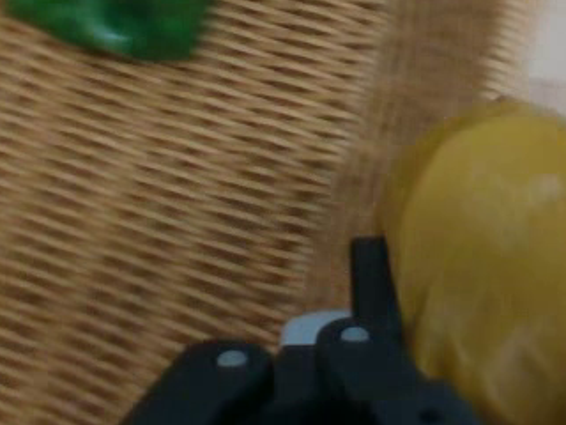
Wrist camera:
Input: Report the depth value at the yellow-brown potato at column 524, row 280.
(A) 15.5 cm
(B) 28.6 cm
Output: (A)
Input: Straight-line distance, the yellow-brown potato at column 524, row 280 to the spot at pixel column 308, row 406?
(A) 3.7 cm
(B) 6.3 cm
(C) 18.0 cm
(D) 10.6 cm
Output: (A)
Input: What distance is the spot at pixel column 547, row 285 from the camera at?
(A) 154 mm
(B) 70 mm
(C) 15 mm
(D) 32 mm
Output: (A)
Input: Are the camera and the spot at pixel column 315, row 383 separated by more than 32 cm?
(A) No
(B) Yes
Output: (A)
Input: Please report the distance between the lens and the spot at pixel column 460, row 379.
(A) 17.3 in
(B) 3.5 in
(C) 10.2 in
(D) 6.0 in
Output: (D)
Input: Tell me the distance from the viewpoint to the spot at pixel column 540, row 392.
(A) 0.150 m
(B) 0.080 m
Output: (A)
